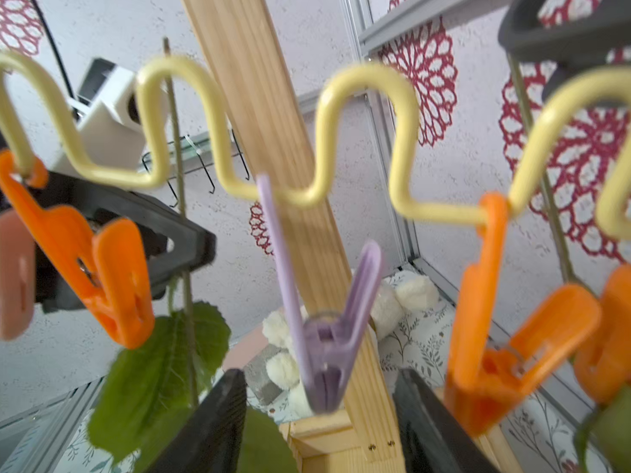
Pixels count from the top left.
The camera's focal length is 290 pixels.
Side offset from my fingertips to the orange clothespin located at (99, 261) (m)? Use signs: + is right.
-0.07
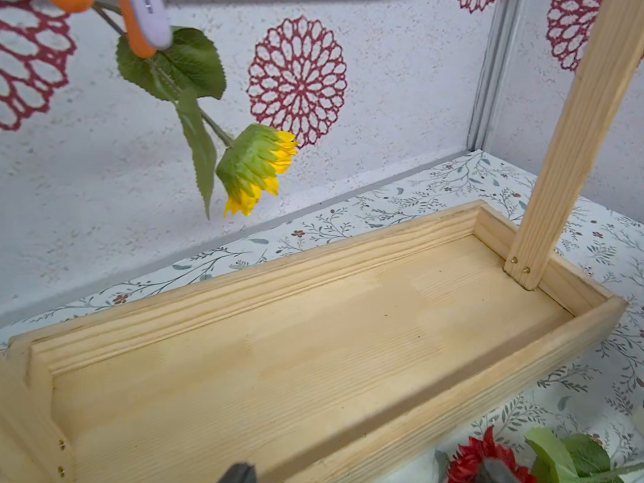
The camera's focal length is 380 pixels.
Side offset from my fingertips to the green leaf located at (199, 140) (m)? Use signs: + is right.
-0.13
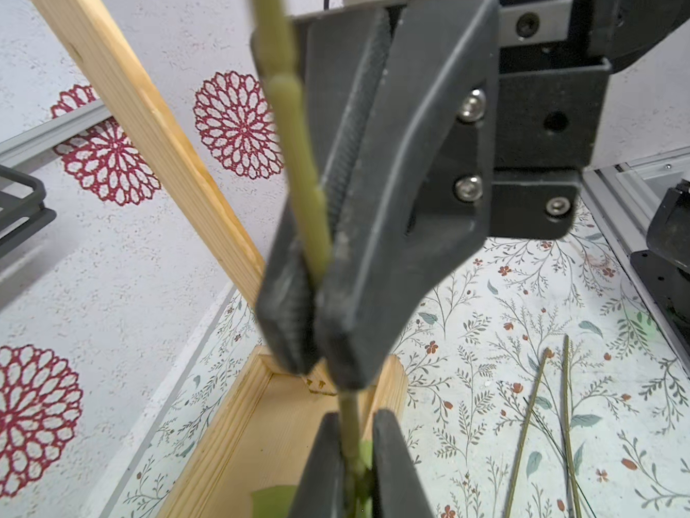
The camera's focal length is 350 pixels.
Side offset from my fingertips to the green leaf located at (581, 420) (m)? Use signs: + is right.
0.22
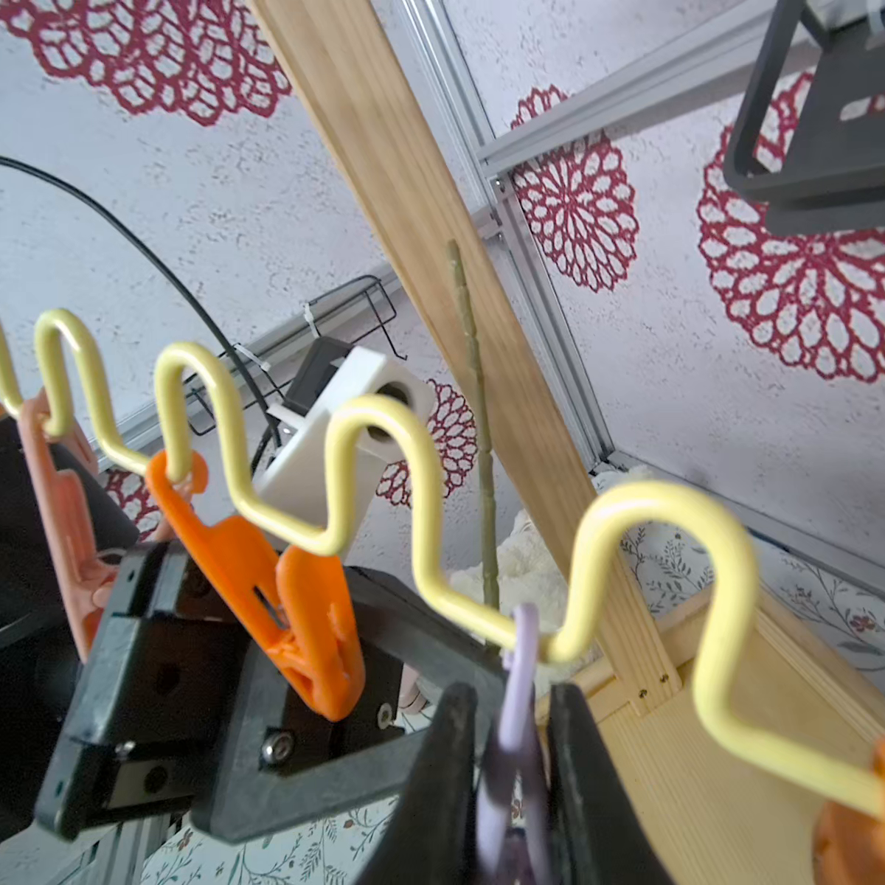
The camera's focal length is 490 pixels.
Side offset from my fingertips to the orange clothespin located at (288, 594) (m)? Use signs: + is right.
-0.06
